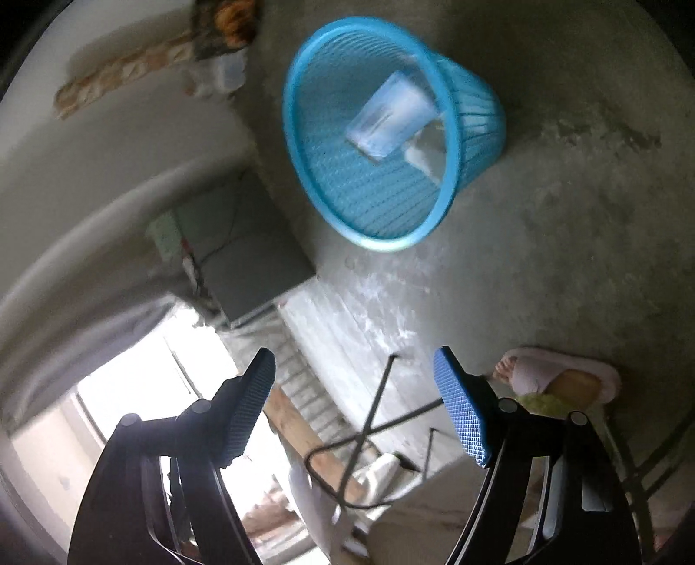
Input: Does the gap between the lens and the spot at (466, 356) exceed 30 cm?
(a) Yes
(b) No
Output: (a)
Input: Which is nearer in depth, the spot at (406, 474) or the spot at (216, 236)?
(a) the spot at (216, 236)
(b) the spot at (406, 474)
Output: (a)
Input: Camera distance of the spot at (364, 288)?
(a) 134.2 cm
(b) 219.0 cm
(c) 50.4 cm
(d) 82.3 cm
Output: (d)
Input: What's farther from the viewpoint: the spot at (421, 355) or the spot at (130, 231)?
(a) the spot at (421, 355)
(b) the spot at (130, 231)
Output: (b)
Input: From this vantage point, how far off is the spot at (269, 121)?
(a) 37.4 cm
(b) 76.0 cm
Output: (b)
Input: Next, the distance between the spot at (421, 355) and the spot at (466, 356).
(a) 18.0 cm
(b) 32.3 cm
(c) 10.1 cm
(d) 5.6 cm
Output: (a)
